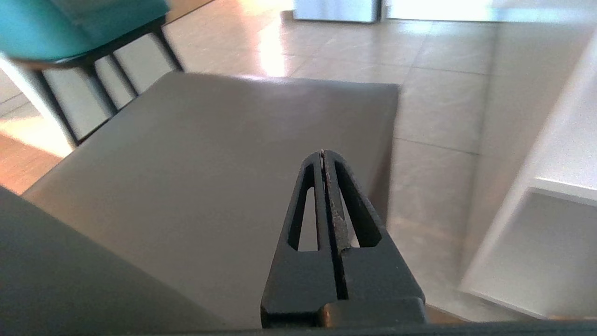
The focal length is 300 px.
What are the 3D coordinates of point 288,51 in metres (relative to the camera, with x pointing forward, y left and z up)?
(1.885, 0.084, 0.738)

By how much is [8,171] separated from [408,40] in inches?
84.08

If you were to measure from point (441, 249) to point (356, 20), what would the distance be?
178.1 cm

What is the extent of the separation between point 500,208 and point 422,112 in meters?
0.91

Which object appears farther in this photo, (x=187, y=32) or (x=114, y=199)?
(x=187, y=32)

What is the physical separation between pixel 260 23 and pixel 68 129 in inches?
65.91

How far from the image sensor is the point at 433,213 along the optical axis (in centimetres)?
92.1

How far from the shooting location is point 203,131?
0.38 metres

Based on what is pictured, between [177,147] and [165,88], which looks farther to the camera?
[165,88]

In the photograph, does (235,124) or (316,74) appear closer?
(235,124)

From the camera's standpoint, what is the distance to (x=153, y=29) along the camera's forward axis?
3.016ft

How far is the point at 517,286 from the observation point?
62.0cm

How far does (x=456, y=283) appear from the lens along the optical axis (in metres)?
0.77

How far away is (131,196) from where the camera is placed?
318mm

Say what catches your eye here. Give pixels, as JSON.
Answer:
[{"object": "seat", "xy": [210, 163]}]

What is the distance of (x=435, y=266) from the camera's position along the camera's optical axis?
2.646 ft

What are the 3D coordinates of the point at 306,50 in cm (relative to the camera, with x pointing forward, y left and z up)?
(186.4, -3.3, 73.8)

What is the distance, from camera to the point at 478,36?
1.73m
